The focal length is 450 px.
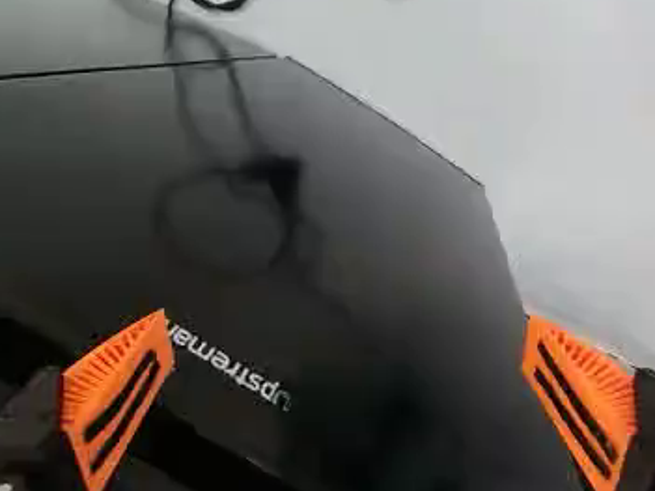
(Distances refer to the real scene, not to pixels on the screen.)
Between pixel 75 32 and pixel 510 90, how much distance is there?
69.6 centimetres

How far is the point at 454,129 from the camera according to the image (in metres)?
0.852

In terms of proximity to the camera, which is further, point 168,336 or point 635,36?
point 635,36

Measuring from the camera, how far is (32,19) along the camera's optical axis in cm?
44.6

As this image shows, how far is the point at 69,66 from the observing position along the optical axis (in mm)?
375

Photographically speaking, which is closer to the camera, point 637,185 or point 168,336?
point 168,336

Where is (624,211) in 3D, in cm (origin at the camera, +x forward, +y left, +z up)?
(84.0, -57.9, 6.5)

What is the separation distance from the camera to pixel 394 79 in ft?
2.756

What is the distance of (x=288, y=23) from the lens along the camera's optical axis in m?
0.845

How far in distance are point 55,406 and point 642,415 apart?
0.162 m

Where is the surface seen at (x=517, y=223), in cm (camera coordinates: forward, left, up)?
(89.2, -38.9, 4.6)

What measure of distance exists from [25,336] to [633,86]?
36.96 inches

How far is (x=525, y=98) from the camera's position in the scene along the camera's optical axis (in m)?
0.804

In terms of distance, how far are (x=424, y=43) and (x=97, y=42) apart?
565 millimetres

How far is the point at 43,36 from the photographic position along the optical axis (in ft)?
1.351

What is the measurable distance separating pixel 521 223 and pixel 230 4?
0.721 metres

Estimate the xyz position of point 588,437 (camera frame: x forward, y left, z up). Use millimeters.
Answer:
(132, -79, -58)

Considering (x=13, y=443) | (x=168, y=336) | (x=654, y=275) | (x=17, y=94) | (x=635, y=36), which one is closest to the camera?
(x=13, y=443)

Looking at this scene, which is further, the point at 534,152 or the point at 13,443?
the point at 534,152

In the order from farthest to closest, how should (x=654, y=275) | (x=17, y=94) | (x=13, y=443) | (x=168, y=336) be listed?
1. (x=654, y=275)
2. (x=17, y=94)
3. (x=168, y=336)
4. (x=13, y=443)

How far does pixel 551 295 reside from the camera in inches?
36.70

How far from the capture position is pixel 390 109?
2.838 feet

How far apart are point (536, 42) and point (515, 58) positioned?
0.139ft
